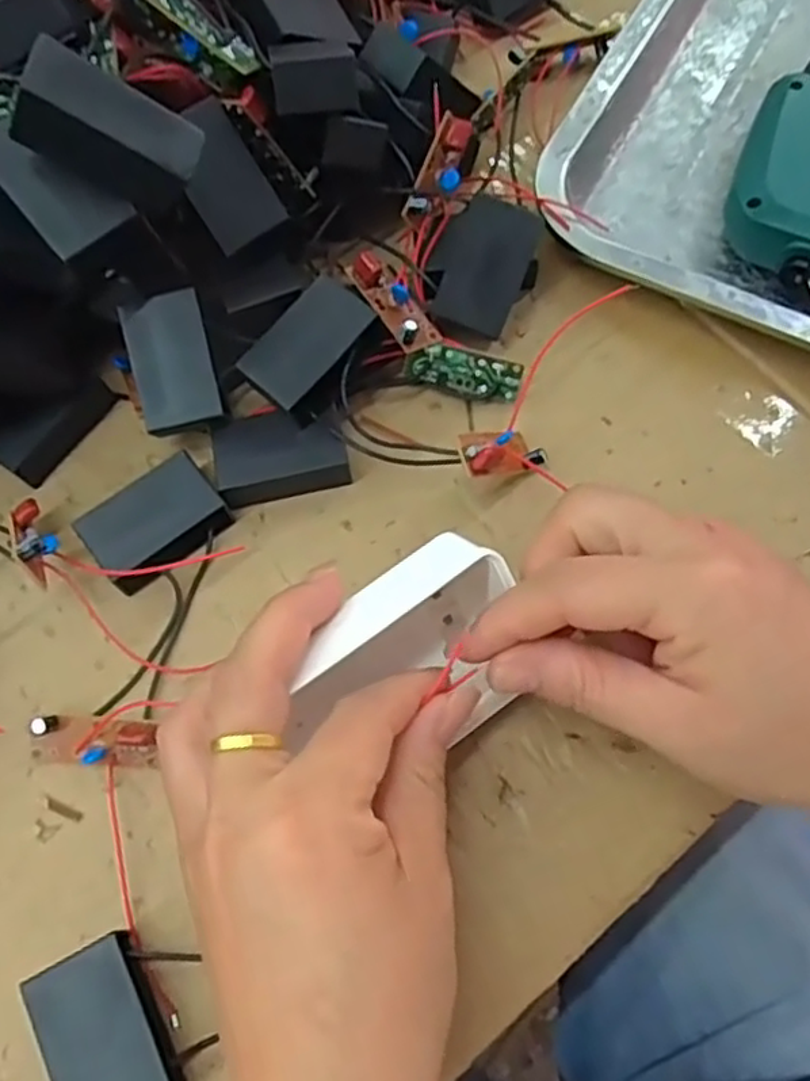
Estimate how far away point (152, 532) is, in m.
0.283
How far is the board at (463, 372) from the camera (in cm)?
30.8
